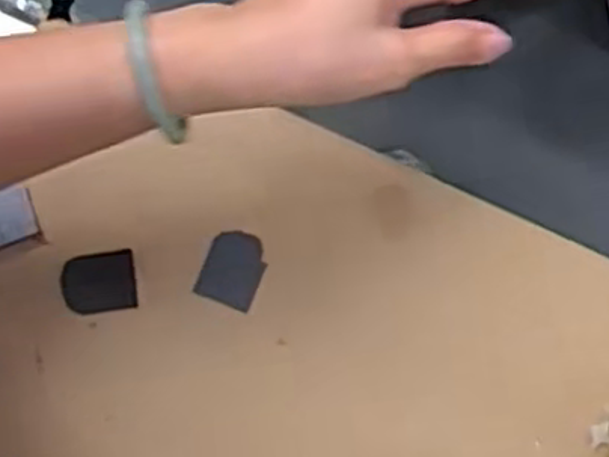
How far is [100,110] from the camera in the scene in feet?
1.350

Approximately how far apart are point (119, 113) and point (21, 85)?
0.128ft

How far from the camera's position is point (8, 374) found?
1.684ft

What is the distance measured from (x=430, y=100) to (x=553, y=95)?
0.227 ft

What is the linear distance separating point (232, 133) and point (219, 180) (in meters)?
0.025

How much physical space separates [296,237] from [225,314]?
0.176 ft

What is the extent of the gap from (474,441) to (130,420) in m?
0.174

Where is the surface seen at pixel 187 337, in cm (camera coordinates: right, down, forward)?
(-6.0, 5.6, 51.2)

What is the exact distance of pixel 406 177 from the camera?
0.509m

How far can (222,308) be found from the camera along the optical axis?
51.2 centimetres

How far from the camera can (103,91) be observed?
0.406m

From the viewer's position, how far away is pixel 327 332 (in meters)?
0.508

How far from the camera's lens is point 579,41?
0.551 metres

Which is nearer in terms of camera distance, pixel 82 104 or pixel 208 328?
pixel 82 104

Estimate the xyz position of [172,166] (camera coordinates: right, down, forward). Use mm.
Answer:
(-67, -31, 519)

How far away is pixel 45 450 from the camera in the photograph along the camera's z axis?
1.659 feet

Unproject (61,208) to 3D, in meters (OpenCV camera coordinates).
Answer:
(-0.125, -0.010, 0.521)

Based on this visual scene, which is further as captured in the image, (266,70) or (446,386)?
(446,386)

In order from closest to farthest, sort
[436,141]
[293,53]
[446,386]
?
[293,53]
[446,386]
[436,141]

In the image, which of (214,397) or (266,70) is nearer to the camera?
(266,70)

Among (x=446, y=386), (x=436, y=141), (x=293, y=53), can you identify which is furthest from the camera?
(x=436, y=141)

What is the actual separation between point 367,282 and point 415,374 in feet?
0.173

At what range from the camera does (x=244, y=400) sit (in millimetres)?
508
